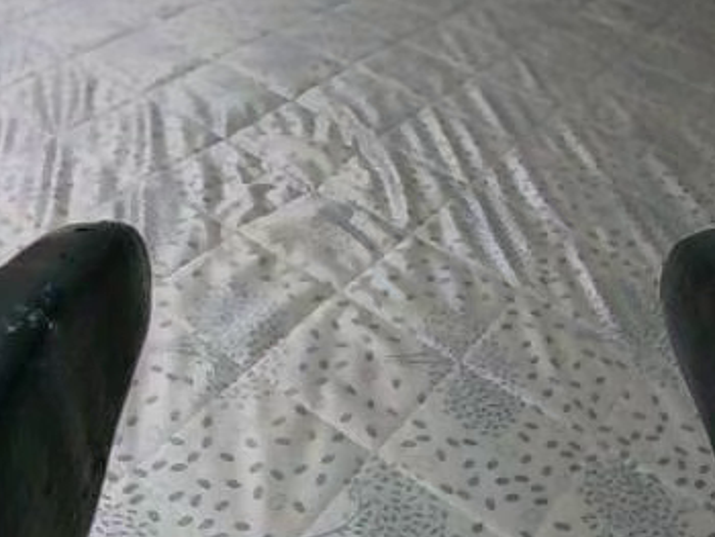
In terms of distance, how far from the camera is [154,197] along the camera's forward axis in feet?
2.13

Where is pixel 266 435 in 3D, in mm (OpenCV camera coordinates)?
(-54, 99, 502)

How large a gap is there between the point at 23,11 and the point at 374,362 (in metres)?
0.56

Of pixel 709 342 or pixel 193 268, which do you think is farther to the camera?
pixel 193 268

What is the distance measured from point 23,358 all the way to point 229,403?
0.46 metres

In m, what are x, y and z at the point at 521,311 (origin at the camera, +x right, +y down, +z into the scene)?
(0.121, 0.031, 0.614)

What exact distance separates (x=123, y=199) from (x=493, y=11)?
57.6 cm

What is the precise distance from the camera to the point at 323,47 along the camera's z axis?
876 millimetres

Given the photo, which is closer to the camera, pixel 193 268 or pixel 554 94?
pixel 193 268

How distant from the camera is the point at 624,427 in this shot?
0.55 meters

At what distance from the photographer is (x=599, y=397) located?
0.56m

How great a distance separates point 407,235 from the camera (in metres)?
0.66

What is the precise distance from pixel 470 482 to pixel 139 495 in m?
0.19

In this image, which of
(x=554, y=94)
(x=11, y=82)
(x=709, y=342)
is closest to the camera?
(x=709, y=342)

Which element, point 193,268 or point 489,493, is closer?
point 489,493

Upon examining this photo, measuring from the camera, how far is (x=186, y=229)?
2.059 ft

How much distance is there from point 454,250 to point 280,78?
280 millimetres

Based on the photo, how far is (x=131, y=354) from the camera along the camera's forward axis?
0.328 feet

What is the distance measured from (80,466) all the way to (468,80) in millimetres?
830

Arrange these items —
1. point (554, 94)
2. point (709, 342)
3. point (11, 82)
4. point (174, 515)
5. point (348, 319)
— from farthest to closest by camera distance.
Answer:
point (554, 94) > point (11, 82) > point (348, 319) > point (174, 515) > point (709, 342)

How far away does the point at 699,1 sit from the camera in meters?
1.17

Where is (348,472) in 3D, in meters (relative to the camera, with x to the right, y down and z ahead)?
(-0.005, 0.118, 0.492)

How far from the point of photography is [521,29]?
987 mm
